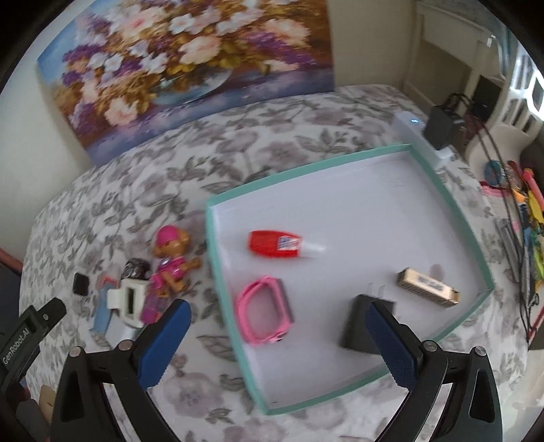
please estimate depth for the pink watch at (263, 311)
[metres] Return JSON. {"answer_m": 0.198}
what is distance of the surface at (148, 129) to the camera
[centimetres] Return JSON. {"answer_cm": 33.9}
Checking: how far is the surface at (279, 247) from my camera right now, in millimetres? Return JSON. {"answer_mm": 203}
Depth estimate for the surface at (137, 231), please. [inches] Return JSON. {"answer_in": 10.3}
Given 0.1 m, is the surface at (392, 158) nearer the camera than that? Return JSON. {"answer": false}
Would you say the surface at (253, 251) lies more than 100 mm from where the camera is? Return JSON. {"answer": true}
